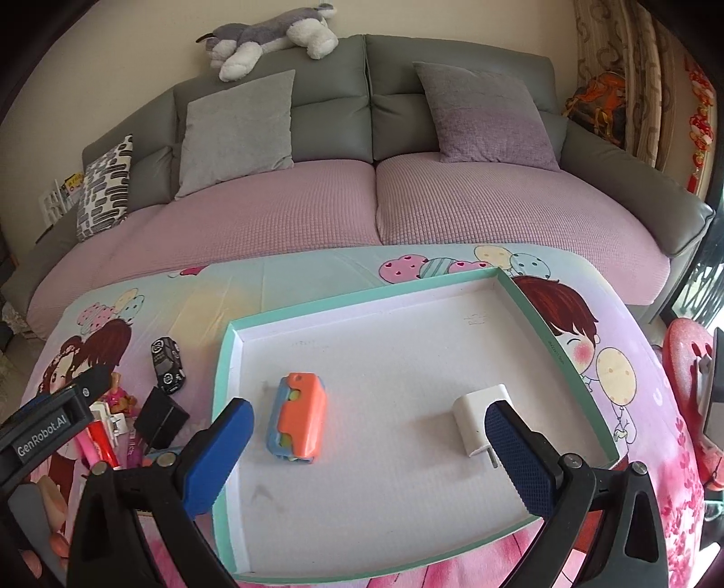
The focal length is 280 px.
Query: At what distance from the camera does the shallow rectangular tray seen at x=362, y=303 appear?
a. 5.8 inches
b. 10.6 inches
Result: b
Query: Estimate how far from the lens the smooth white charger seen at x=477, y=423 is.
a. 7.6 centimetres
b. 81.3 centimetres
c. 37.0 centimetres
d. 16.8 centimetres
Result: d
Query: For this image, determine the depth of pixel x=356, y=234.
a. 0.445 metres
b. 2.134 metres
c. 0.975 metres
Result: a
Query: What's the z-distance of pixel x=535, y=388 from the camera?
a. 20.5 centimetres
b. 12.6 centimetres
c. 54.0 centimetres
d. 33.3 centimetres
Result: a
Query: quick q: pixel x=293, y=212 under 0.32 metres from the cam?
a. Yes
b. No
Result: b
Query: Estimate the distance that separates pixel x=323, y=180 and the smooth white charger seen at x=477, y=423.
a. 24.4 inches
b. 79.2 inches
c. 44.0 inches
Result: a
